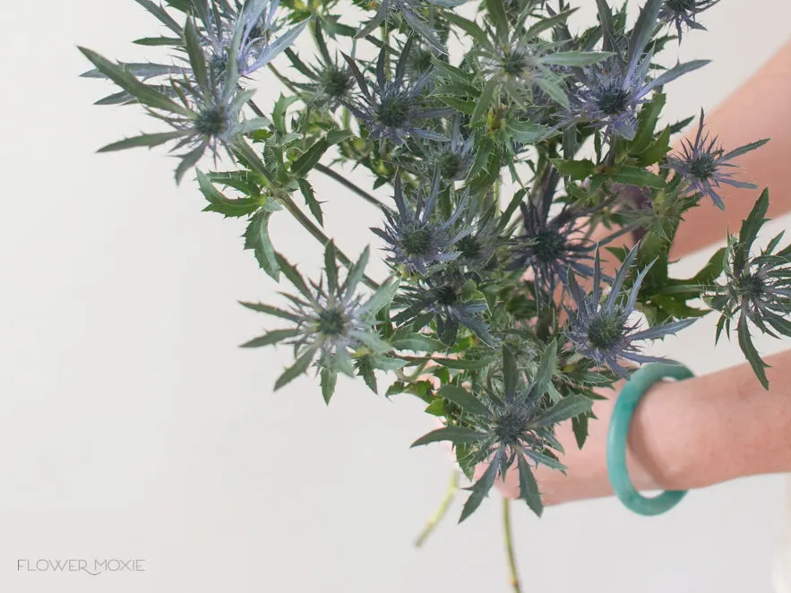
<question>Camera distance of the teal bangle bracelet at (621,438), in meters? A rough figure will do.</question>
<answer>The teal bangle bracelet at (621,438) sits about 0.71 meters away.</answer>
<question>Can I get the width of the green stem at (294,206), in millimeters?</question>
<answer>About 4 millimeters.</answer>
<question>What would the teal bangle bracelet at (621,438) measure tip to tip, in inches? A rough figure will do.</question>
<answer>Looks like 3 inches.</answer>
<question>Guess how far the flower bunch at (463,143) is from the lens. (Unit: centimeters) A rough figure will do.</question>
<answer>About 55 centimeters from the camera.</answer>
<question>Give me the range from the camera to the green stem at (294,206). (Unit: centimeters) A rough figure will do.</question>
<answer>Maybe 52 centimeters.</answer>
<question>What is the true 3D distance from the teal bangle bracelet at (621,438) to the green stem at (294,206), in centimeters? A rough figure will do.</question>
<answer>Roughly 28 centimeters.</answer>
